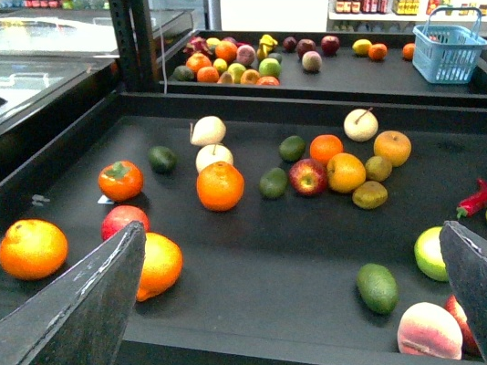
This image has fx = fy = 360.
Query: If the red chilli were in the middle of the frame, which direction, right or left, would the camera turn to put the avocado there instead?
[A] left
[B] right
Result: [A]
Query: If this photo were printed on thin paper and viewed from the back against a light, which side would the avocado be on, right or left?
[A] right
[B] left
Result: [B]
Query: Is the red chilli more or less of a hazard to an arm working on the left side of the view than to one on the right?
[A] less
[B] more
Result: [A]
